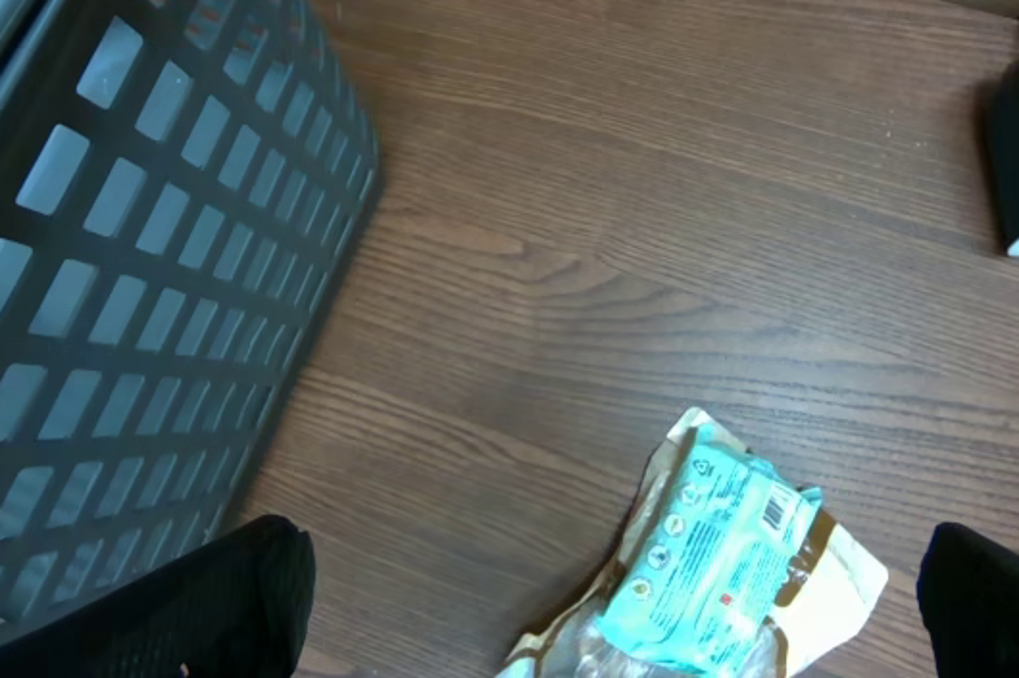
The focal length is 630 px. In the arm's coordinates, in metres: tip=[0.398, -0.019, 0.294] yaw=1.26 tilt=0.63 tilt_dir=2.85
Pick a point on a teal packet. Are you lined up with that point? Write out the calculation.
Teal packet: at (685, 613)
Spot straight below the gripper: (609, 471)
Offset right in the image ≈ 0.041 m
Offset up in the image ≈ -0.072 m
Image right, in the arm's axes = (cos(yaw), sin(yaw)) = (cos(1.26), sin(1.26)) = (0.306, 0.952)
Image up, in the arm's axes = (-sin(yaw), cos(yaw)) = (-0.952, 0.306)
Move = offset right × image right + offset up × image up = 0.041 × (0.306, 0.952) + (-0.072) × (-0.952, 0.306) = (0.081, 0.017) m
New position = tip + move = (0.398, -0.019) + (0.081, 0.017) = (0.479, -0.002) m
Length of the move = √(0.081² + 0.017²) = 0.083 m
Lined up (within 0.02 m)? 0.083 ≥ 0.02, so no
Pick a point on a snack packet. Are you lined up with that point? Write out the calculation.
Snack packet: at (741, 582)
Spot straight below the gripper: (609, 471)
Offset right in the image ≈ 0.071 m
Offset up in the image ≈ -0.055 m
Image right, in the arm's axes = (cos(yaw), sin(yaw)) = (cos(1.26), sin(1.26)) = (0.306, 0.952)
Image up, in the arm's axes = (-sin(yaw), cos(yaw)) = (-0.952, 0.306)
Move = offset right × image right + offset up × image up = 0.071 × (0.306, 0.952) + (-0.055) × (-0.952, 0.306) = (0.074, 0.051) m
New position = tip + move = (0.398, -0.019) + (0.074, 0.051) = (0.472, 0.032) m
Length of the move = √(0.074² + 0.051²) = 0.090 m
Lined up (within 0.02 m)? 0.090 ≥ 0.02, so no
